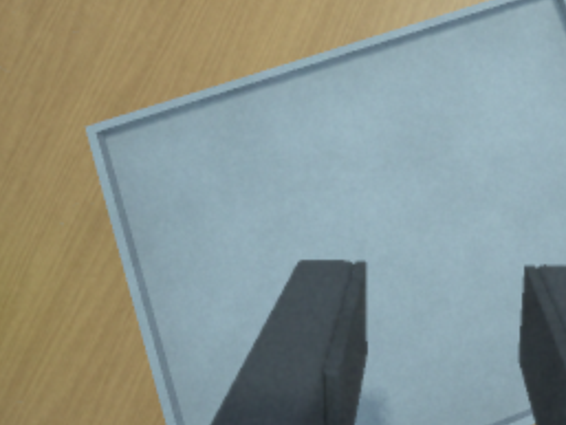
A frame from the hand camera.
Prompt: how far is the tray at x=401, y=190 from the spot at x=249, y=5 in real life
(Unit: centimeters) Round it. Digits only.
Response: 13

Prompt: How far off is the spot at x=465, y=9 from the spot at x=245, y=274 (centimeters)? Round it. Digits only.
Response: 18

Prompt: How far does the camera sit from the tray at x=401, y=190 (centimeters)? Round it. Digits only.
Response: 29

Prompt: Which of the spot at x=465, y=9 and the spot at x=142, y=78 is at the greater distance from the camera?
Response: spot at x=142, y=78

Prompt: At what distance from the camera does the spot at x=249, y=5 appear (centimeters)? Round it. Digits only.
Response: 31

